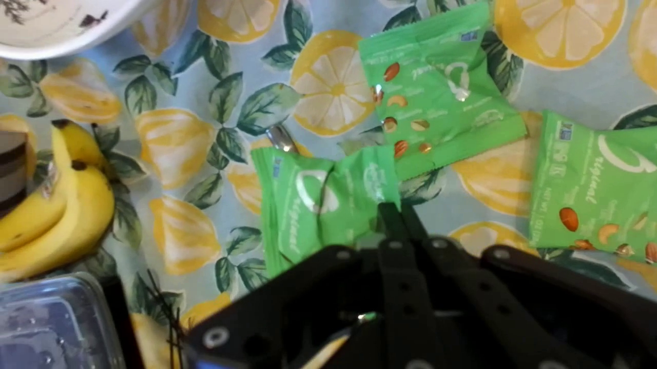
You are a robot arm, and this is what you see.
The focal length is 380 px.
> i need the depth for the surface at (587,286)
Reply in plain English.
The surface at (587,286) is at a depth of 10.4 cm.
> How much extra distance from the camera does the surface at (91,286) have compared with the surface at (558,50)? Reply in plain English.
Measured from the camera, the surface at (91,286) sits behind the surface at (558,50) by 6.7 cm.
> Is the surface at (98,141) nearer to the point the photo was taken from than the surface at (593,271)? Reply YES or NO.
NO.
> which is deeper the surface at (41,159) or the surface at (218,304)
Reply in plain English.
Between the surface at (41,159) and the surface at (218,304), the greater distance from the camera belongs to the surface at (41,159).
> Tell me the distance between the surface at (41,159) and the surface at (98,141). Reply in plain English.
Measured in 3D, the distance from the surface at (41,159) to the surface at (98,141) is 9.4 cm.
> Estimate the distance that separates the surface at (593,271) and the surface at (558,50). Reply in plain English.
In the real scene, the surface at (593,271) and the surface at (558,50) are separated by 14.2 cm, point to point.
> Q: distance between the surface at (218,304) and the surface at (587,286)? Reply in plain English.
The estimated distance from the surface at (587,286) to the surface at (218,304) is 28.4 cm.
